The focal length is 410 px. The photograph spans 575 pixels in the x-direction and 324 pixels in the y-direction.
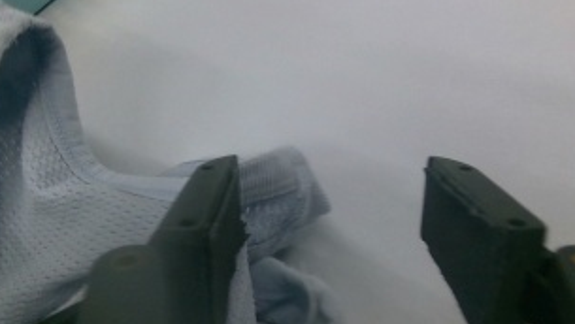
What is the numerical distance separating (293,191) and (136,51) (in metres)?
0.171

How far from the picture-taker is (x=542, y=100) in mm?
179

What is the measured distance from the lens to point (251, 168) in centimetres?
12.8

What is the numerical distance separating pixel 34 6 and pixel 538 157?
0.341 meters

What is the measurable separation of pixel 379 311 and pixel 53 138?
143 mm

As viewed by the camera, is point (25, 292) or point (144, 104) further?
point (144, 104)

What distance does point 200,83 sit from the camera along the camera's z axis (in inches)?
9.11

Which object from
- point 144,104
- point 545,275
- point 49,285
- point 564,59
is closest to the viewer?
point 545,275

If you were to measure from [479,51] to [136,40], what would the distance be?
0.205m

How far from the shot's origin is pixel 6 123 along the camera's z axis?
168 millimetres

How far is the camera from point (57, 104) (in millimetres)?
168

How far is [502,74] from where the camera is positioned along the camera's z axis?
190mm

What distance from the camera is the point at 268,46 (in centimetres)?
23.5

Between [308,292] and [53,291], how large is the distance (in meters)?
0.084

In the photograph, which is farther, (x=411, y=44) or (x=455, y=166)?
(x=411, y=44)

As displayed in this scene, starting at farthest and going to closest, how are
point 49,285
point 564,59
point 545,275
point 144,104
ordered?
point 144,104, point 564,59, point 49,285, point 545,275

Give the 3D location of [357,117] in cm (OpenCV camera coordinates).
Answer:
(3.3, -2.1, 19.6)

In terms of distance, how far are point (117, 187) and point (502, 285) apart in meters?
0.126

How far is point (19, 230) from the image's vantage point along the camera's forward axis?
155 millimetres

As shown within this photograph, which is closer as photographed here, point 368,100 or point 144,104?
point 368,100

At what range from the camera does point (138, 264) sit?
65mm

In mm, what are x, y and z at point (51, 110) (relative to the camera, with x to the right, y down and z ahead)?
(-95, -21, 167)

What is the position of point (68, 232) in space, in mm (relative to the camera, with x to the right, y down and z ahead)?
(-76, 25, 144)
